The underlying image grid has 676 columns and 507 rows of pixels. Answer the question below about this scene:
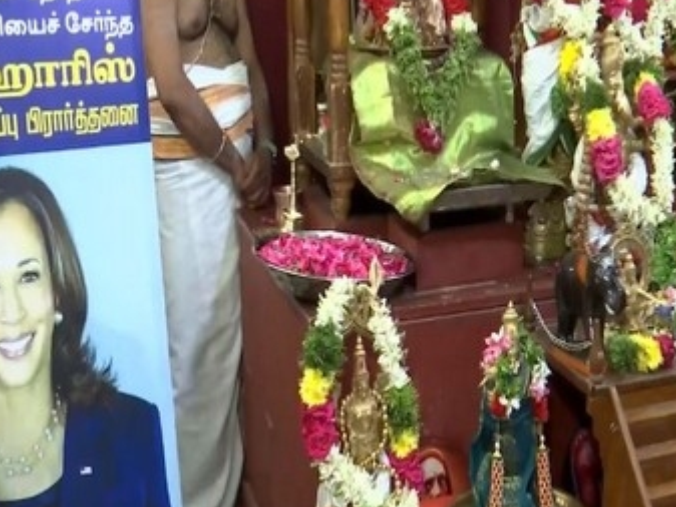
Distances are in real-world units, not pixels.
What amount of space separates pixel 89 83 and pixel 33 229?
1.23 ft

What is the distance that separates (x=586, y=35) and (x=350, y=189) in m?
0.79

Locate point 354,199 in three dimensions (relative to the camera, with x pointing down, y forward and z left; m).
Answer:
(-0.16, 3.56, -0.05)

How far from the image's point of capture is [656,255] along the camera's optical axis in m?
2.92

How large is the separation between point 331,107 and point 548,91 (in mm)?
605

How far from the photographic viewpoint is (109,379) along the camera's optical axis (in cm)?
291

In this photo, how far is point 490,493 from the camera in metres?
2.70

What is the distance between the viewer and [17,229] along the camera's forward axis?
275cm

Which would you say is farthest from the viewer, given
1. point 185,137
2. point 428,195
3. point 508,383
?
point 185,137

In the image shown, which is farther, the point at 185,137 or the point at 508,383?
the point at 185,137

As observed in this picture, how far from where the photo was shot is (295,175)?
12.3 feet

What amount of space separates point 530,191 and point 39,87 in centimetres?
135

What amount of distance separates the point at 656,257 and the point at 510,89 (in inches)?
30.5

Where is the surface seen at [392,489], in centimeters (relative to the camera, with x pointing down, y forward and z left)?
(54, 273, -12)

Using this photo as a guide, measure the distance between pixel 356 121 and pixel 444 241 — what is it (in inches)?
17.3

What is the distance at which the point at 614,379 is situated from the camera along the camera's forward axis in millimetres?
2751

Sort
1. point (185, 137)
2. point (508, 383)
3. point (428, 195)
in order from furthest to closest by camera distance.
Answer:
1. point (185, 137)
2. point (428, 195)
3. point (508, 383)

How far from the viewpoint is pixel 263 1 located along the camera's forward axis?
13.3 feet

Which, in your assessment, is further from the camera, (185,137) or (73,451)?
(185,137)

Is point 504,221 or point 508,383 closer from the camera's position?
point 508,383

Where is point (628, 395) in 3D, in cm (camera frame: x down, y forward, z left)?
(33, 276, -67)

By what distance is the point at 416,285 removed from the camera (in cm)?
321

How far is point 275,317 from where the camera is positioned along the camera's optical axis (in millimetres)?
3466
